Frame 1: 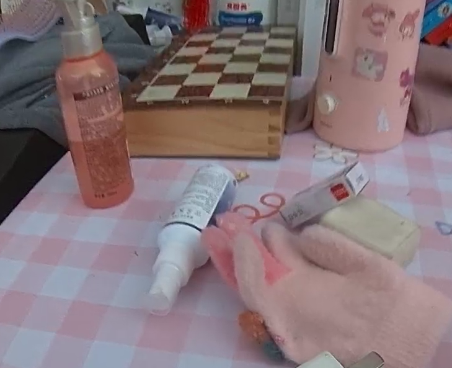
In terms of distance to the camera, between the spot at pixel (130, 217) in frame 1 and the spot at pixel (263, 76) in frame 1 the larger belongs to the spot at pixel (263, 76) in frame 1.
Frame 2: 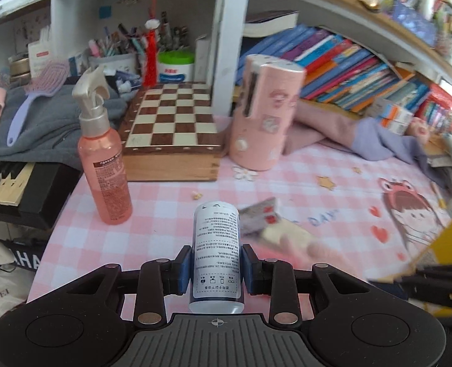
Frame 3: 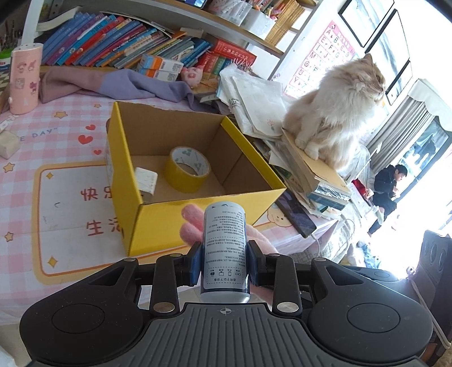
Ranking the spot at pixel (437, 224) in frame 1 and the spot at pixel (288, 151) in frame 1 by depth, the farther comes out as the spot at pixel (288, 151) in frame 1.
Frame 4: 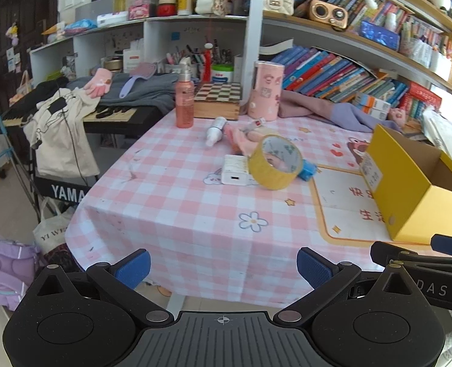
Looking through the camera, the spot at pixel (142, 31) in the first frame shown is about 612 mm away.
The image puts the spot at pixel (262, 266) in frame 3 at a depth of 101 mm.
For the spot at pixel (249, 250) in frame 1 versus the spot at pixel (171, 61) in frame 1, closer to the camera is the spot at pixel (249, 250) in frame 1.
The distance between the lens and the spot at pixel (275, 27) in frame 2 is 393 mm.
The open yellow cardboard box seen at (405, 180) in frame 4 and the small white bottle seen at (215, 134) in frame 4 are 367 mm apart.
